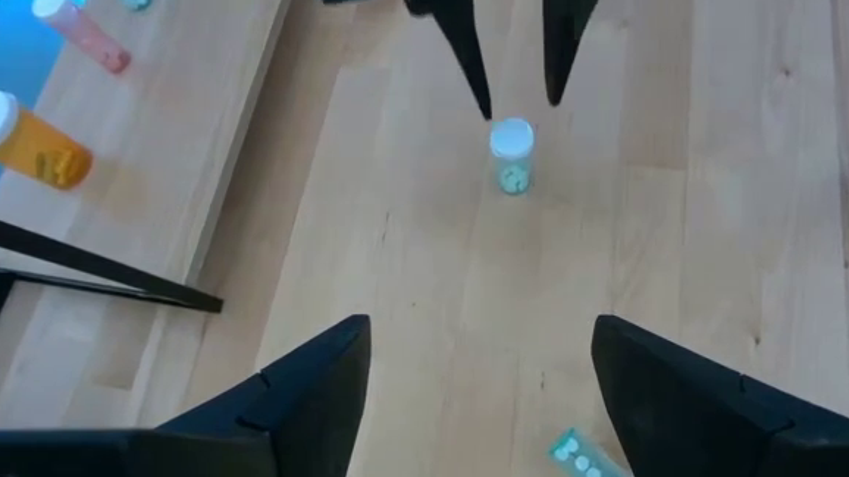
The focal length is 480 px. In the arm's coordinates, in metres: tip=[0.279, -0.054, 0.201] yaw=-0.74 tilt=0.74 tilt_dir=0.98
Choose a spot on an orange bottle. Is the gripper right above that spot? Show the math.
Orange bottle: pixel (11, 137)
Where the gripper would land: (497, 413)
Offset right in the picture ≈ -0.309 m
Offset up in the picture ≈ 0.168 m
Picture right, in the arm's axes = (cos(yaw), sin(yaw)) = (cos(-0.74), sin(-0.74)) = (0.738, -0.674)
Picture up, in the arm's axes = (-sin(yaw), cos(yaw)) = (0.674, 0.738)
Move = offset right * picture right + offset up * picture up = -0.309 * (0.738, -0.674) + 0.168 * (0.674, 0.738) = (-0.115, 0.332) m
Target = tip + move = (0.279, -0.054) + (-0.115, 0.332) = (0.164, 0.278) m
Distance to move = sqrt((-0.115)^2 + 0.332^2) = 0.351 m
Lined up (within 0.02 m)? 0.351 >= 0.02, so no
